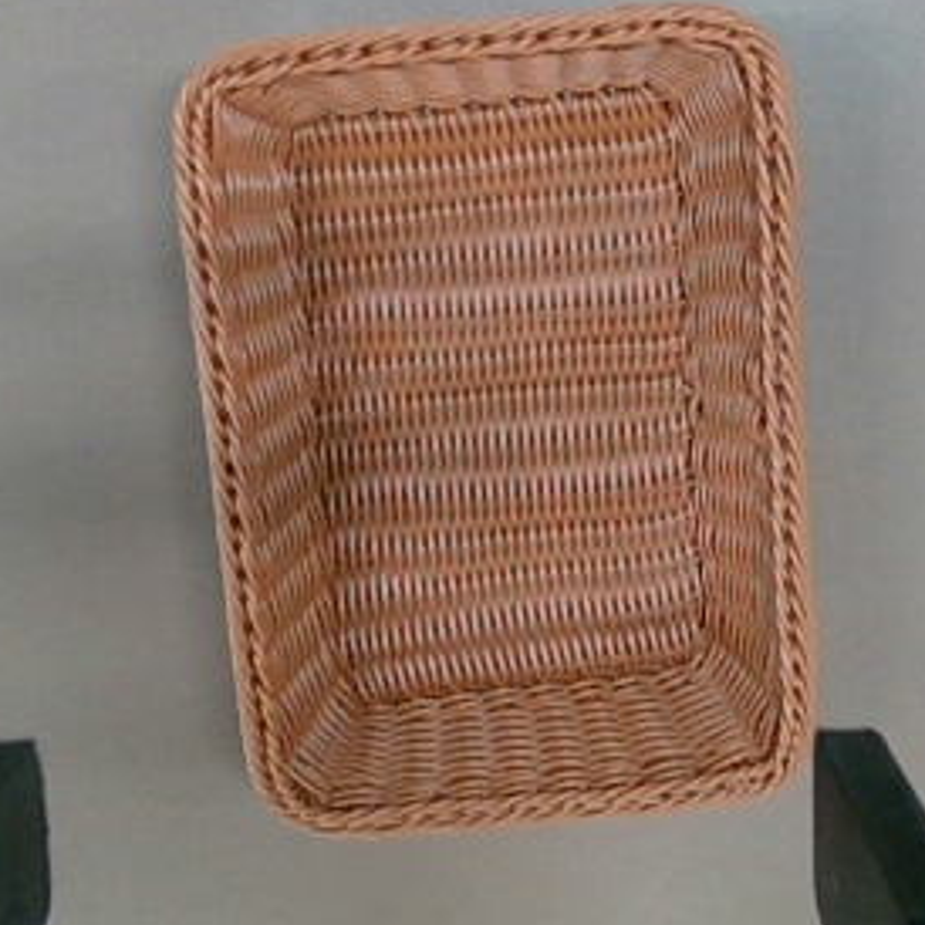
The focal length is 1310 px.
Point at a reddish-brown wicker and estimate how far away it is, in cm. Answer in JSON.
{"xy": [491, 251], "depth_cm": 58.3}
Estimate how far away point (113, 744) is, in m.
0.623
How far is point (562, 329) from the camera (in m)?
0.589
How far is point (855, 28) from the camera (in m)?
0.574
